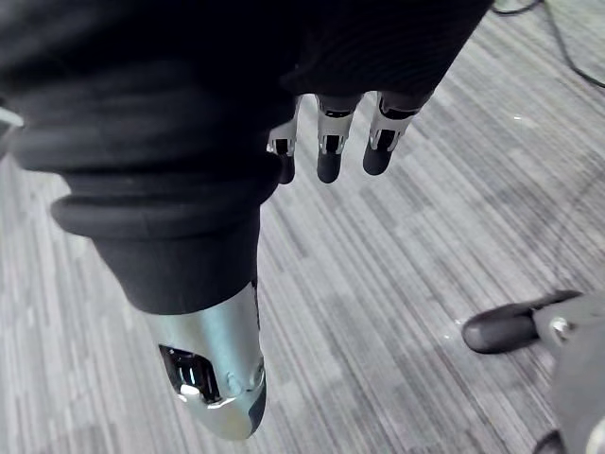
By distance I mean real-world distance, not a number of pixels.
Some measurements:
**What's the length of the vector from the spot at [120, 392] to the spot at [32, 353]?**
27.0 inches

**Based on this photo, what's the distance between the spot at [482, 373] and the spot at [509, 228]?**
11.3 inches

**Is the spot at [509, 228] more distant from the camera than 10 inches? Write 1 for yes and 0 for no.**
1

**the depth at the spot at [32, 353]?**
48.8 inches

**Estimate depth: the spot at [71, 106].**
4.6 inches

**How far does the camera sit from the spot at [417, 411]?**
21.0 inches

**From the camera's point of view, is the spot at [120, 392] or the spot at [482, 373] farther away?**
the spot at [120, 392]

